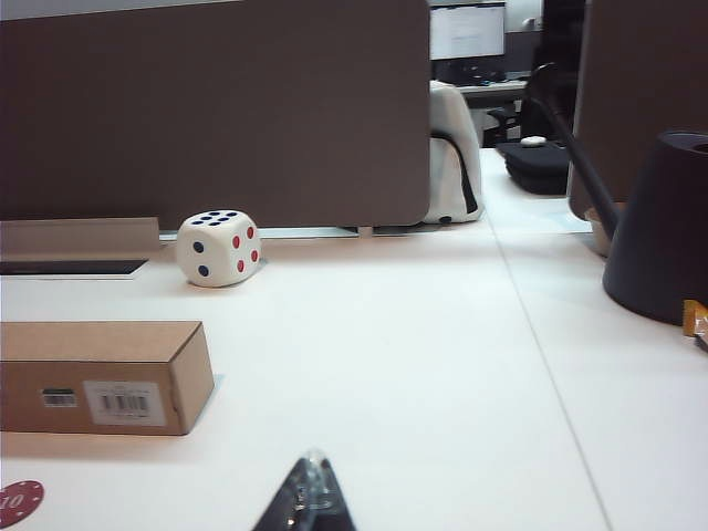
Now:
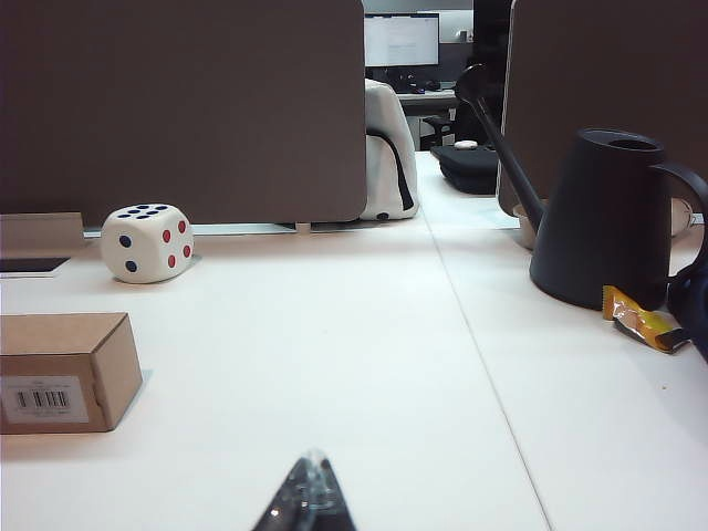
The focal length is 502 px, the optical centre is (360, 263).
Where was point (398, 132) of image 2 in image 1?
[463, 133]
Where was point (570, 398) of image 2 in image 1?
[647, 423]
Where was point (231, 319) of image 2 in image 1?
[296, 325]
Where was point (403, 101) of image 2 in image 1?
[466, 95]
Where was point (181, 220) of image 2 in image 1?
[250, 226]
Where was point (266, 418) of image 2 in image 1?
[330, 429]
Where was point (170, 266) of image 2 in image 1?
[239, 270]
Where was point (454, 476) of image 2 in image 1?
[520, 501]
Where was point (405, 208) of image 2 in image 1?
[469, 211]
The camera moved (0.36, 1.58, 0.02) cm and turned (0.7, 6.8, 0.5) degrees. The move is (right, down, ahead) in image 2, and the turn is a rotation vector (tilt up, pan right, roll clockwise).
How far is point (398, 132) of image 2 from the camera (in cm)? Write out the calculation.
In image 1: (463, 133)
Lens distortion: small
With the camera's turn undone = (463, 133) rotated by (-0.7, -6.8, -0.5) degrees = (401, 141)
Disparity in y = 141 - 132 = 9 px, too small to triangulate
Estimated depth: about 79.4 cm
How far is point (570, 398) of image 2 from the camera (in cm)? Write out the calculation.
In image 1: (647, 423)
Lens distortion: small
With the camera's turn undone = (647, 423) rotated by (-0.7, -6.8, -0.5) degrees = (575, 418)
Disparity in y = 418 - 398 = 20 px
Pixels from centre = 418 - 263 = 155 px
Depth = (focal length * move down - pixels from centre * move ahead) / disparity = (502 * 1.58 - 155 * 0.02) / 20 = (793.16 - 3.1) / 20 = 790.06 / 20 = 39.5 cm
